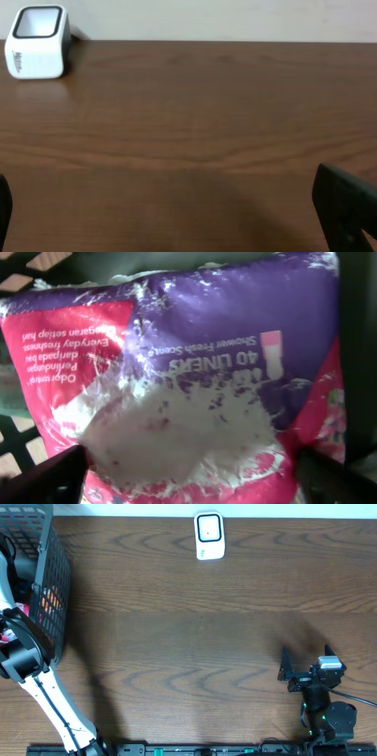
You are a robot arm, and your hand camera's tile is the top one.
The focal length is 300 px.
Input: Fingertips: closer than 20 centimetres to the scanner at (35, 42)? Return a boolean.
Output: false
